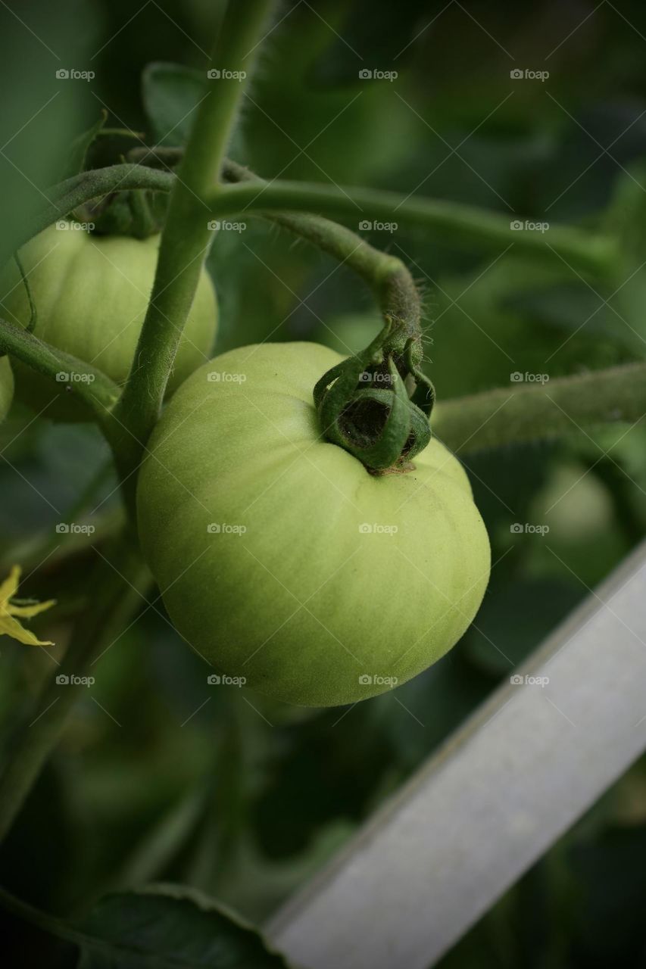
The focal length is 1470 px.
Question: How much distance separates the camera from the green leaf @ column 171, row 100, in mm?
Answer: 394

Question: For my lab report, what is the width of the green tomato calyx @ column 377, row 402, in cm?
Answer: 2.3

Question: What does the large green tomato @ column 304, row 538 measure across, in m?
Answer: 0.071

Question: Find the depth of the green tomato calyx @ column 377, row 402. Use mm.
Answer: 284

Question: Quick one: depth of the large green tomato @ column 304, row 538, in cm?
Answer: 27.5

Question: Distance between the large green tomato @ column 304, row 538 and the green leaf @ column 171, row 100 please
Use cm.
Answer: 16.8

